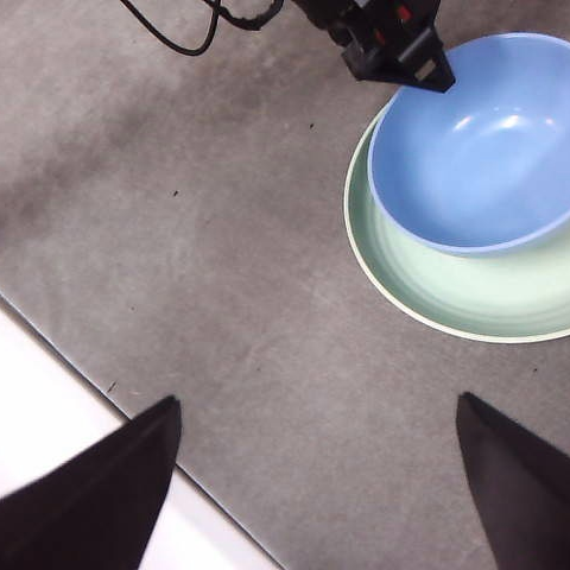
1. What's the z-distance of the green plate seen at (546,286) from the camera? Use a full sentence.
The green plate seen at (546,286) lies at roughly 32.3 cm from the camera.
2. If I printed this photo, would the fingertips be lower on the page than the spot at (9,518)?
No.
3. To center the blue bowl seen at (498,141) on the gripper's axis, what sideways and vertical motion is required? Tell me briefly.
Move the gripper 12.2 cm right and 3.0 cm up.
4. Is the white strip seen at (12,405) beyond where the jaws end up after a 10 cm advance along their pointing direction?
yes
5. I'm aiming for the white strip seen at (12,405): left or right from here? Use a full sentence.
The side of the gripper that the white strip seen at (12,405) is on is the left.
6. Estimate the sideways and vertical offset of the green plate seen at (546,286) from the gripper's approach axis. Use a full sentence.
It's 13.7 cm right and 4.7 cm down in the gripper's frame.
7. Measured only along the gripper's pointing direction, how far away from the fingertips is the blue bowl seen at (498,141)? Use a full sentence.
The approach-axis offset between the TCP and the blue bowl seen at (498,141) is 27.0 cm.
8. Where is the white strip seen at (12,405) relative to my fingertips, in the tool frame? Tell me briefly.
Shift 23.5 cm left, 16.5 cm down and 24.7 cm forward.
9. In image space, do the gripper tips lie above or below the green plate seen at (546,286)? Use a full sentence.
In the shot, the gripper tips are below the green plate seen at (546,286).
